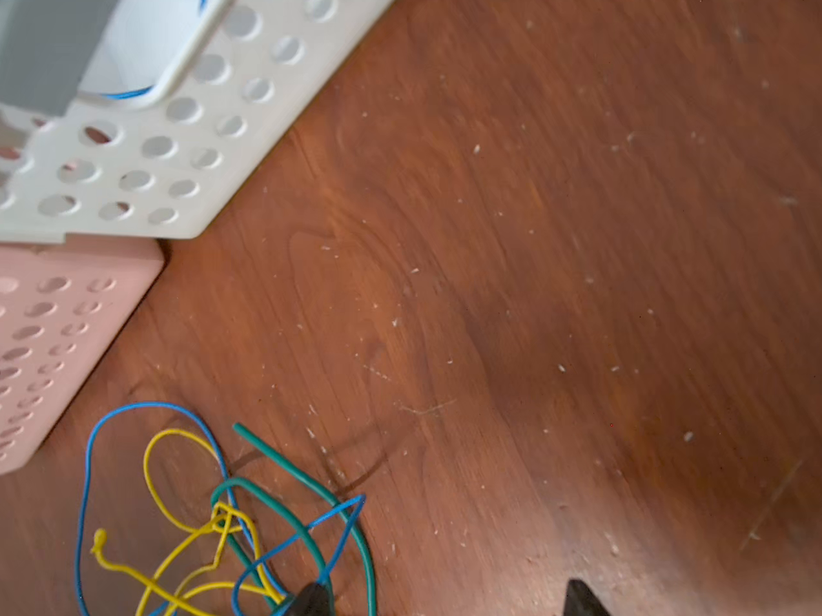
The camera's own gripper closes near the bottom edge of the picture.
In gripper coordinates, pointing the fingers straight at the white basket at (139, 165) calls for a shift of 9 centimeters left and 8 centimeters up.
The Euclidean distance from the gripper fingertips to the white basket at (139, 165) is 14 centimeters.
